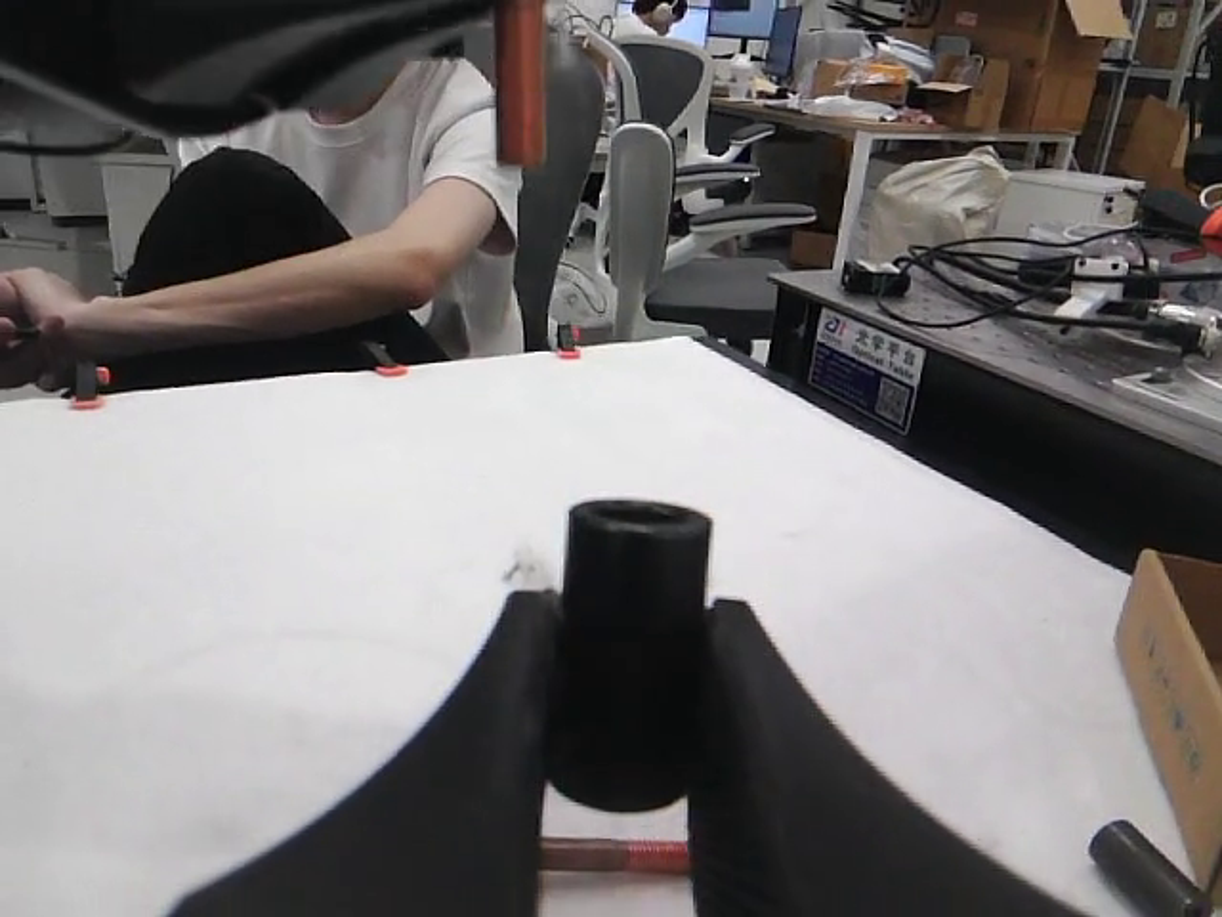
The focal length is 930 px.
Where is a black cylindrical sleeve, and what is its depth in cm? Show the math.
Location: (636, 558)
Endpoints: (617, 810), (639, 501)
Apparent span = √((639 − 617)² + (810 − 501)²) = 310 px
Physical span ≈ 3.5 cm
Distance = focal length × physical span / apparent span = 930 × 3.5 / 310 = 10.5 cm
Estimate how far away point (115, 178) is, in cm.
271.2
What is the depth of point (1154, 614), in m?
0.382
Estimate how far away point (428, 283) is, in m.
0.754
